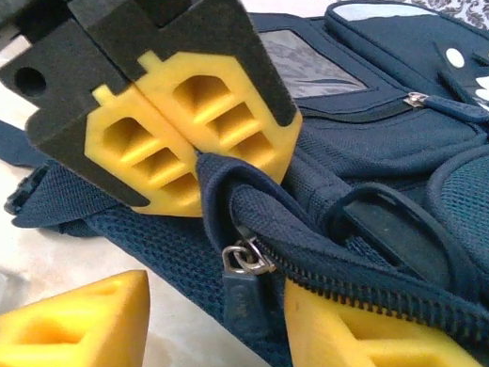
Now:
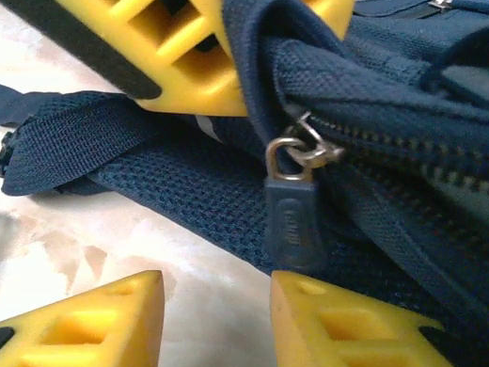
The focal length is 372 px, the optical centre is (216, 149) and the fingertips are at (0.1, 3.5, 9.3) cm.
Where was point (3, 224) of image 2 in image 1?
[14, 284]
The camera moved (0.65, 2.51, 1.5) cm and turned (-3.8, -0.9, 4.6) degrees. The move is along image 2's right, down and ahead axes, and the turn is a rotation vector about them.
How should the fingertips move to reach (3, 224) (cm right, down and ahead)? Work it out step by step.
Same point in image 1: (14, 284)
Lens distortion: small
Corrected for the turn = (14, 284) rotated by (3.8, 0.9, -4.6) degrees = (36, 271)
Shift in y = 271 - 224 = 47 px
Pixels from centre = 271 - 149 = 122 px
Depth = (focal length · move down - pixels from centre · move ahead) / shift = (372 · 2.51 - 122 · 1.5) / 47 = (933.72 - 183) / 47 = 750.72 / 47 = 16.0 cm
Right of the camera = (x - centre x) · depth / focal length = (3 - 216) · 16.0 / 372 = -9.2 cm
Down from the camera = (y - centre y) · depth / focal length = (224 - 149) · 16.0 / 372 = 3.2 cm
From the fingertips = (right, down, depth) - fingertips = (-9.2, 3.2, 16.0) - (0.1, 3.5, 9.3) = (-9.3, -0.3, 6.7) cm
Would the fingertips close on that exact spot? no
